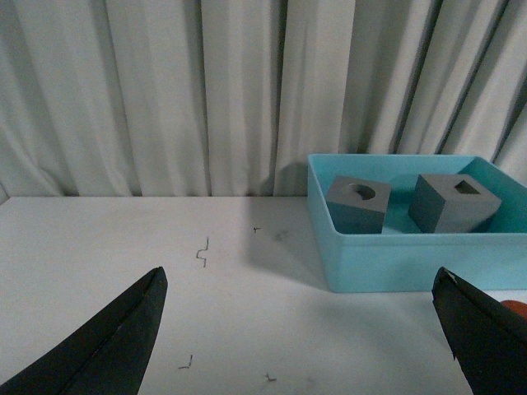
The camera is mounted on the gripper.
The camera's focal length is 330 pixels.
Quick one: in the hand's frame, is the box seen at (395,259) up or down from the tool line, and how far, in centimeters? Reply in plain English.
Move the gripper 18.9cm down.
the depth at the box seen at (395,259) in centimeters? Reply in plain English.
39.6cm or so.
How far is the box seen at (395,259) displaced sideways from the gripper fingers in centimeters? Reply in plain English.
15.2cm right, approximately.
